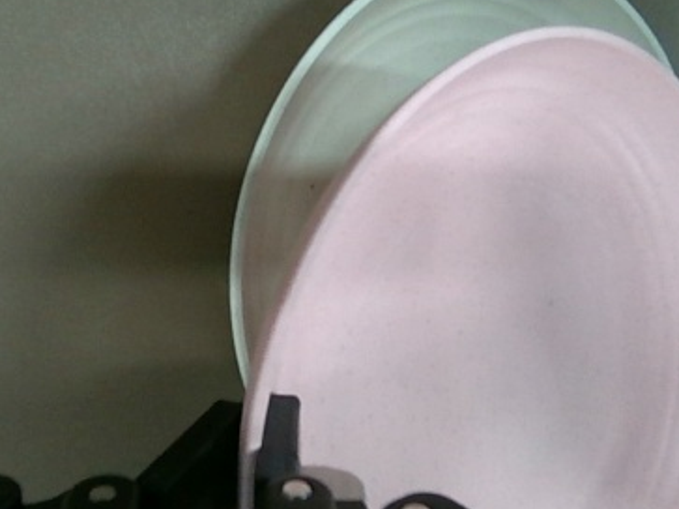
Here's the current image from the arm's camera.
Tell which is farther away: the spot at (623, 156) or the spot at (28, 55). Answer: the spot at (623, 156)
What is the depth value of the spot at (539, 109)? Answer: 20.3 cm
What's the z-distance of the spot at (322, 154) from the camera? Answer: 21.1 cm
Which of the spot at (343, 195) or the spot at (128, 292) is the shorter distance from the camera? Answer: the spot at (343, 195)
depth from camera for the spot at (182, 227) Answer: 21.0 cm
